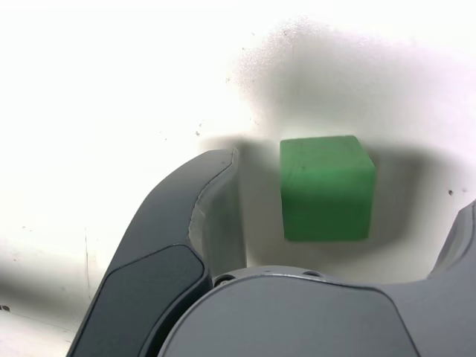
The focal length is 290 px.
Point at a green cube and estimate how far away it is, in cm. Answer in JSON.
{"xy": [328, 172], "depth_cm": 12.3}
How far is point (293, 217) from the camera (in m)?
0.14
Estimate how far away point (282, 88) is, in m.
0.15
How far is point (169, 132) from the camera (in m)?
0.17
